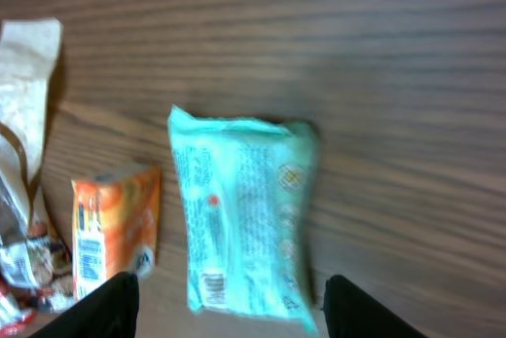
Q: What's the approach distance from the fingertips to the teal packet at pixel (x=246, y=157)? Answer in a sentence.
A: The teal packet at pixel (x=246, y=157) lies ahead of the gripper tips, along the gripper axis, by 7.7 cm.
